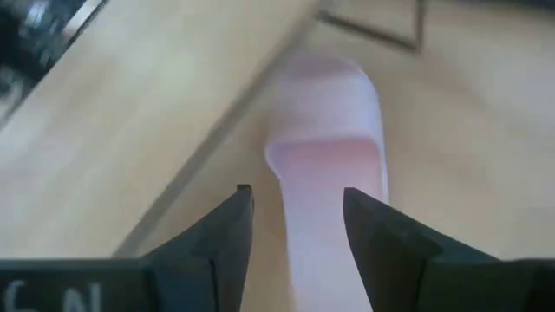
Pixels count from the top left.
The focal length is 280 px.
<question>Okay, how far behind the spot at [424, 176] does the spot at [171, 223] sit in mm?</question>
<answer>93</answer>
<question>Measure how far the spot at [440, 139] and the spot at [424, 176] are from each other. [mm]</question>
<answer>33</answer>
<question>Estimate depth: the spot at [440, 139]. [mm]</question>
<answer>226</answer>
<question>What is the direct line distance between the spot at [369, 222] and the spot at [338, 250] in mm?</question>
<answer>161</answer>
